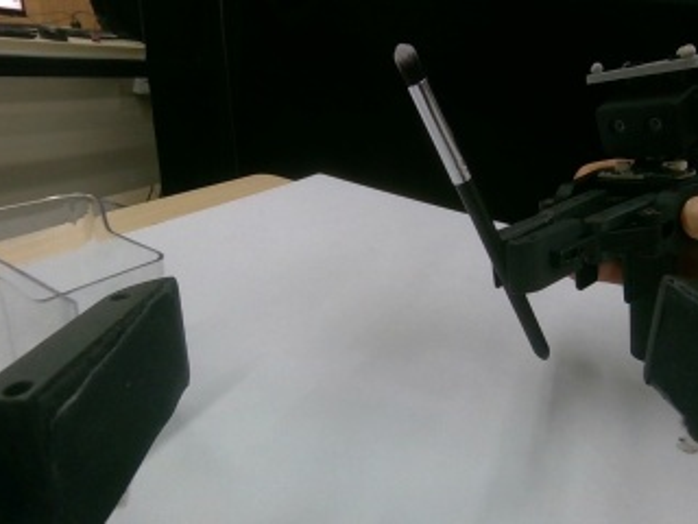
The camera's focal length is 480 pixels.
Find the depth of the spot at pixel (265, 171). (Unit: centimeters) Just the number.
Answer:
159.0
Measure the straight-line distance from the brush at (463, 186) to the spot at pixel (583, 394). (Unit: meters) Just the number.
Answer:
0.197
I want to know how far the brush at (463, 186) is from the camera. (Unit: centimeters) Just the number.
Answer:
17.7
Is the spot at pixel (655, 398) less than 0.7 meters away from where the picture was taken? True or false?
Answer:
True.
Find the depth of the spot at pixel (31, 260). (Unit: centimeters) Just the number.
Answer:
22.1
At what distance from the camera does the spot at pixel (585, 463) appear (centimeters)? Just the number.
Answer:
24.4
